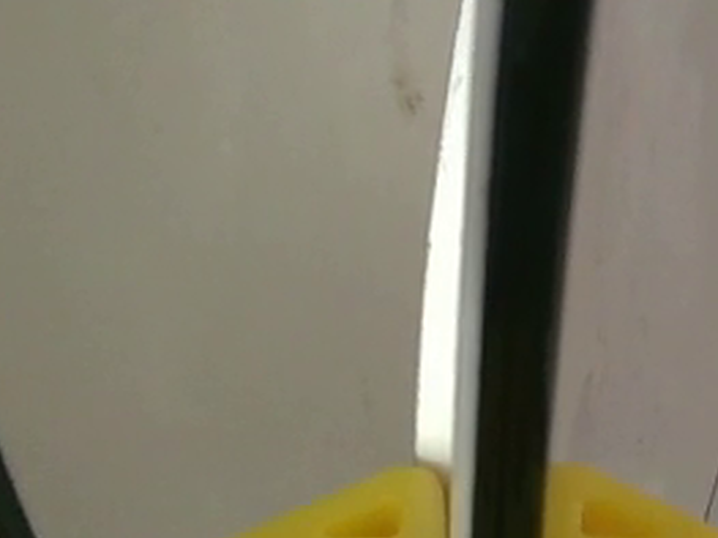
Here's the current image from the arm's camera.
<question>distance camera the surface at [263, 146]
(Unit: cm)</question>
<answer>20.5 centimetres.</answer>
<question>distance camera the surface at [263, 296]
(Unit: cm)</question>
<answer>21.1 centimetres.</answer>
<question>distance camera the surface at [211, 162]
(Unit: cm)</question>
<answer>19.4 centimetres.</answer>
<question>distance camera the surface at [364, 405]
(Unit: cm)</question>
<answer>24.7 centimetres.</answer>
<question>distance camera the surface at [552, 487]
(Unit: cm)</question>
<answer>8.6 centimetres.</answer>
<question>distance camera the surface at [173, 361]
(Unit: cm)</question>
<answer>19.1 centimetres.</answer>
